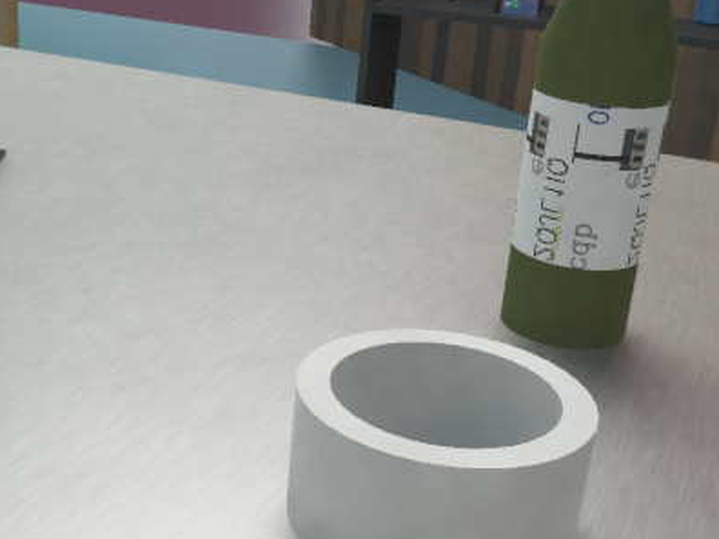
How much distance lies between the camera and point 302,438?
14.04 inches

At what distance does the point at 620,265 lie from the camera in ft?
1.720

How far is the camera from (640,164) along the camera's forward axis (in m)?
0.508

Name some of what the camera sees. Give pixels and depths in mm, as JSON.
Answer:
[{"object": "bottle", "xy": [598, 109], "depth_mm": 495}]

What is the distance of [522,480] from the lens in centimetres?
33.2

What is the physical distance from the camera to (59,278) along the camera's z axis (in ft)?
1.823

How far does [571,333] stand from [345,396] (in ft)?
0.560

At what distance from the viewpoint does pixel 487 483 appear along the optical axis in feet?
1.077

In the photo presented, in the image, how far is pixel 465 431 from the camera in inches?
16.39

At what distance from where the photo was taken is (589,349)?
535mm

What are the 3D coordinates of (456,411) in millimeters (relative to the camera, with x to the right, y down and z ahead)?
(35, 52, 415)

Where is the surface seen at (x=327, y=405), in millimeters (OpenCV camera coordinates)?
(-10, 43, 353)

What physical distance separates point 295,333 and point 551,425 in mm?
169
